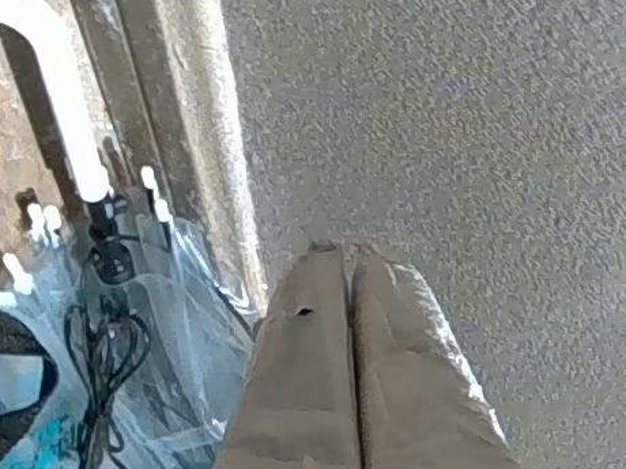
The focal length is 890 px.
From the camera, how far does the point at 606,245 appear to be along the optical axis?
0.839 feet

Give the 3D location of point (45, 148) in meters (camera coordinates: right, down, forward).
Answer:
(-0.120, -0.038, 0.394)

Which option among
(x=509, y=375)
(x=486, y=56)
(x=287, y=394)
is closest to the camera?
(x=287, y=394)

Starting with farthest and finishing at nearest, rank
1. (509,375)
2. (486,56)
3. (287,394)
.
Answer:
(509,375)
(486,56)
(287,394)

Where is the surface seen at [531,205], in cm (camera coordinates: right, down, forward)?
(6.5, -0.8, 27.1)

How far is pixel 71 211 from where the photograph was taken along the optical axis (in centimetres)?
40.9

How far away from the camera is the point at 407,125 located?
0.958 ft

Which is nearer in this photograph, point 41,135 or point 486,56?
point 486,56

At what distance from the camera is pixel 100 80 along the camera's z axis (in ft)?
1.207

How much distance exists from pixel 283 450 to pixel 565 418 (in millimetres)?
260

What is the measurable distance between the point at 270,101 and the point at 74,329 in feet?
0.550

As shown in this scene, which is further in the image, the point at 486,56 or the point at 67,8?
the point at 67,8

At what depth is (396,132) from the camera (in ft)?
0.981

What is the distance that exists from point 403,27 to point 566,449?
0.580ft

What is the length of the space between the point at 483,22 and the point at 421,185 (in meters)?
0.076

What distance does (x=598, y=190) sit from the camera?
0.808 ft

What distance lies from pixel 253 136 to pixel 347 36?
9.2 cm

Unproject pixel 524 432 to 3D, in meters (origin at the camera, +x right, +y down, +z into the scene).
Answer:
(0.085, 0.081, 0.358)

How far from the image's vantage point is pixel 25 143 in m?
0.386

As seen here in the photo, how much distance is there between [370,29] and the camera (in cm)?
27.8

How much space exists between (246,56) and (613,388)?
17.7 cm

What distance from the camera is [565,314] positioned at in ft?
0.949
